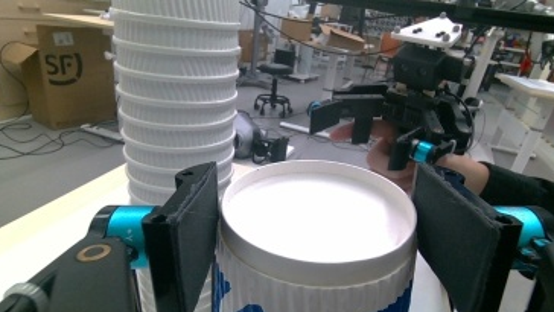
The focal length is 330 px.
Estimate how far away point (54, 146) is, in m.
2.052
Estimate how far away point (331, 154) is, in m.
2.663
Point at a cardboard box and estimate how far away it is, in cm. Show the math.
Location: (67, 72)
Opposite edges: (53, 27), (68, 126)
Size in pixels = √((68 − 53)² + (126 − 27)²) = 100 px
Actual size ≈ 64.6 cm
Distance = focal length × actual size / size in pixels = 330 × 64.6 / 100 = 213.2 cm
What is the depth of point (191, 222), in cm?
7.7
